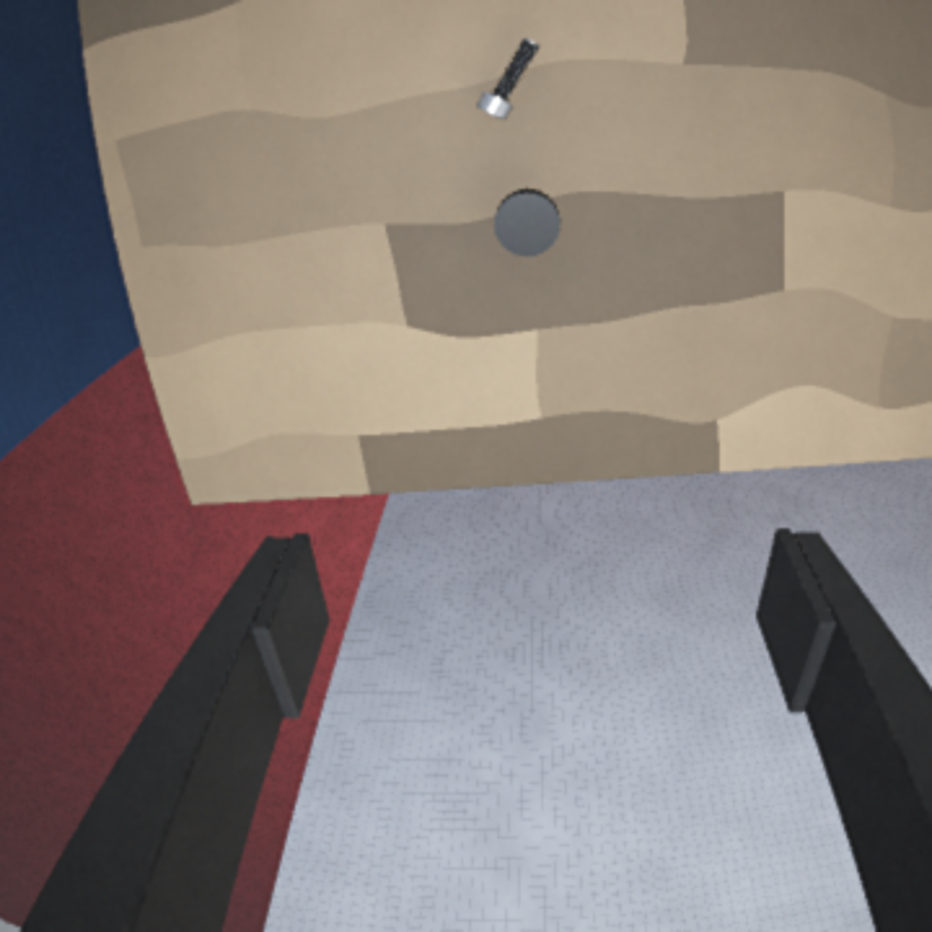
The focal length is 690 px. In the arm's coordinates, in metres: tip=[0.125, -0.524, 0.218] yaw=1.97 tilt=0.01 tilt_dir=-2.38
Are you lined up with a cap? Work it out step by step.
Cap: at (526, 223)
Spot straight below the gripper: (538, 239)
Error right in the image ~ -0.006 m
Error up in the image ~ 0.007 m
Image right, in the arm's axes = (cos(yaw), sin(yaw)) = (cos(1.97), sin(1.97)) = (-0.389, 0.921)
Image up, in the arm's axes = (-sin(yaw), cos(yaw)) = (-0.921, -0.389)
Move = error right * image right + error up * image up = -0.006 * (-0.389, 0.921) + 0.007 * (-0.921, -0.389) = (-0.004, -0.008) m
Goal = tip + move = (0.125, -0.524) + (-0.004, -0.008) = (0.121, -0.532) m
Distance to move = sqrt((-0.004)**2 + (-0.008)**2) = 0.009 m
Lined up (within 0.02 m)? 0.009 < 0.02, so yes
